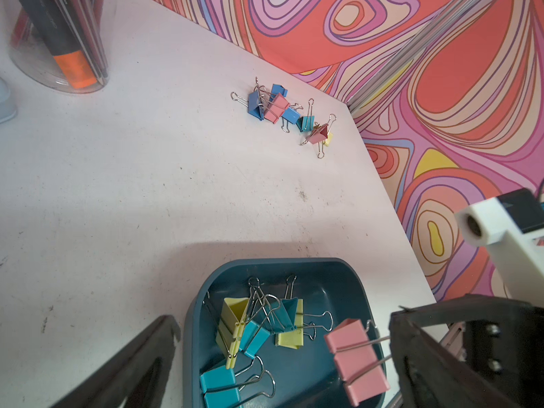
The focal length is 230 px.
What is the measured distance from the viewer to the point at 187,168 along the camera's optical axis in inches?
12.53

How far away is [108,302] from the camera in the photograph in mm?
212

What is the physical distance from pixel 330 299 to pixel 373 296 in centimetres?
13.5

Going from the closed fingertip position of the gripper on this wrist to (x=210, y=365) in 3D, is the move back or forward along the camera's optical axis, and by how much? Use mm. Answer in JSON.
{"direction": "forward", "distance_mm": 138}

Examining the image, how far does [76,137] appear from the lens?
0.837 feet

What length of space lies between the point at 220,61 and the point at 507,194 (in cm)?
49.7

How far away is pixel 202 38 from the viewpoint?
18.43 inches

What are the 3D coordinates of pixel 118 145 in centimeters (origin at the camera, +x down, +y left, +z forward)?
(-6.5, 18.1, 27.7)

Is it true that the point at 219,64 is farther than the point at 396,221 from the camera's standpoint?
No

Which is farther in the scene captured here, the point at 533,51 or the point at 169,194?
the point at 533,51

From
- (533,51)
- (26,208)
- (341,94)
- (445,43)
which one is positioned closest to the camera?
(26,208)

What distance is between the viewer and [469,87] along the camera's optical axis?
59.0 centimetres

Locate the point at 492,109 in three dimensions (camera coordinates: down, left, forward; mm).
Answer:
(-224, -561, 551)

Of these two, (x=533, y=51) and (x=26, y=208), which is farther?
(x=533, y=51)

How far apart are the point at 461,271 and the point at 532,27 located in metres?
0.572

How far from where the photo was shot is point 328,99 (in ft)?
2.388

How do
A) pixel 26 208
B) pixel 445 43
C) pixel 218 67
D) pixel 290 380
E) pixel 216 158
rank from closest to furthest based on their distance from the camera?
pixel 26 208, pixel 290 380, pixel 216 158, pixel 218 67, pixel 445 43

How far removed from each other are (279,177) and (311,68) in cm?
44.4

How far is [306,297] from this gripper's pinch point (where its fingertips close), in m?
0.259

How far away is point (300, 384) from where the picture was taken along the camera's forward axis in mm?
280

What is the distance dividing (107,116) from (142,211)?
12.4 centimetres

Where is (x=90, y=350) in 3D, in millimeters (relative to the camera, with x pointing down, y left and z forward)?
(112, 148, 194)

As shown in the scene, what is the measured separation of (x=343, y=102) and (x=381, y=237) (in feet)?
1.725

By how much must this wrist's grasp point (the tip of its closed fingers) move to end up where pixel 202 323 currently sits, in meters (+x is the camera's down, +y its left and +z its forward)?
(0.069, 0.077, 0.150)

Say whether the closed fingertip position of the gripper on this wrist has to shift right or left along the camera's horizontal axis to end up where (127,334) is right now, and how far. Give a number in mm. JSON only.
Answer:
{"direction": "left", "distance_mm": 133}

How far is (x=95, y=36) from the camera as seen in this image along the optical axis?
24.7 centimetres

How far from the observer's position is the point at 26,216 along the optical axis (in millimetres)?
206
